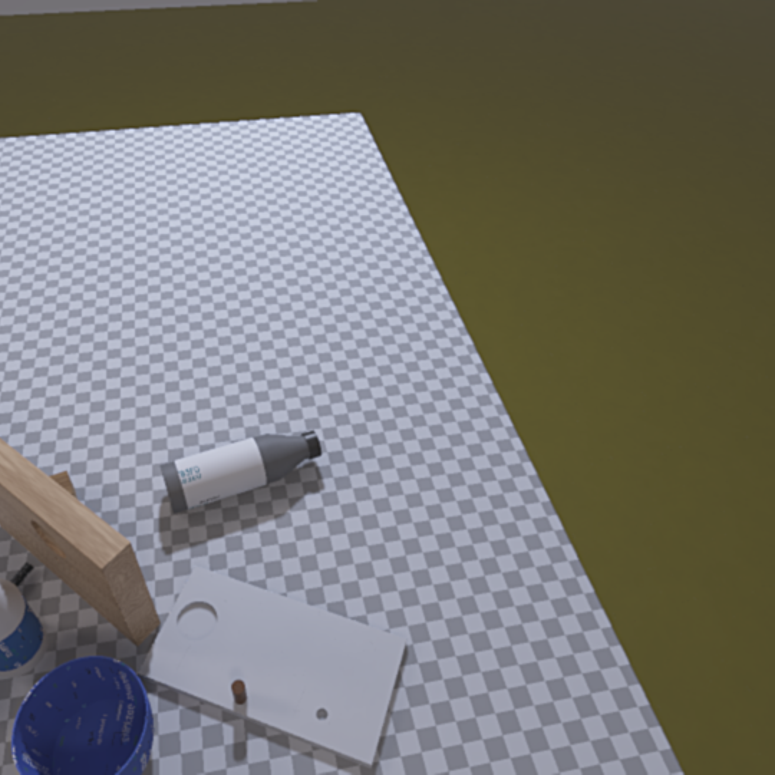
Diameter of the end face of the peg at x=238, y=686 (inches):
0.5
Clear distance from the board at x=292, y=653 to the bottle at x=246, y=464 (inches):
2.4
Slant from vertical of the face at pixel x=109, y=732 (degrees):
90
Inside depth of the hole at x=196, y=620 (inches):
0.2
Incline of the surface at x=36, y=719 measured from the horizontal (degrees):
84
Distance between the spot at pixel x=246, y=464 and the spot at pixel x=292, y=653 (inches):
7.5
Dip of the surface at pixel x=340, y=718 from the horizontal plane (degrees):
0
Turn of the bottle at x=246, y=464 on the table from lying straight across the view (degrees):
26
